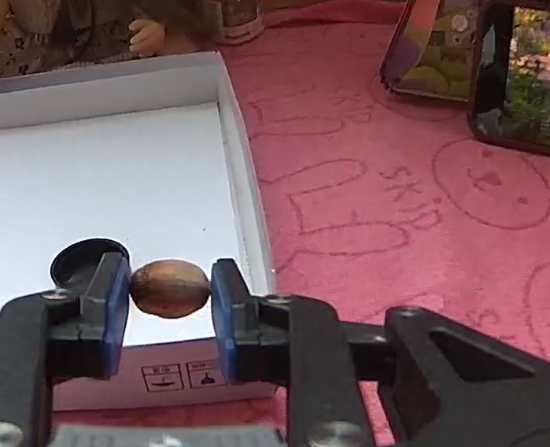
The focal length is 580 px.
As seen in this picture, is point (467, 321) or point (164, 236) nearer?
point (467, 321)

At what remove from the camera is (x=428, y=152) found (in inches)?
12.41

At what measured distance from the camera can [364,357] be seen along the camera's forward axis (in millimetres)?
94

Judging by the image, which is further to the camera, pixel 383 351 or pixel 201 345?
pixel 201 345

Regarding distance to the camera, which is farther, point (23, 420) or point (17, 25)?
point (17, 25)

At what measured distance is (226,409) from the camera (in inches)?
7.66

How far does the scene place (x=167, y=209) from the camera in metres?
0.283

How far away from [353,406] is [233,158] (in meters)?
0.235

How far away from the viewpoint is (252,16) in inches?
17.49

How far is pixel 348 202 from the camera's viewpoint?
0.936 feet

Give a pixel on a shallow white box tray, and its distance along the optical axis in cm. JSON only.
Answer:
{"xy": [18, 112], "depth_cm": 34.8}

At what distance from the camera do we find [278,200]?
28.9cm

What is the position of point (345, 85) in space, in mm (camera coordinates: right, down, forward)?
(48, -91, 385)

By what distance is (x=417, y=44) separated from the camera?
13.31 inches

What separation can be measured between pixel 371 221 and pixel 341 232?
0.053 ft

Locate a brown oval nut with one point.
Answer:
(171, 294)

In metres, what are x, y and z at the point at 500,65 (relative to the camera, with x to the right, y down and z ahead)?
(0.128, -0.082, 0.303)

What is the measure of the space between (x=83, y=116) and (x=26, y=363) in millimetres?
310

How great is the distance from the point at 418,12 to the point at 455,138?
0.252 ft
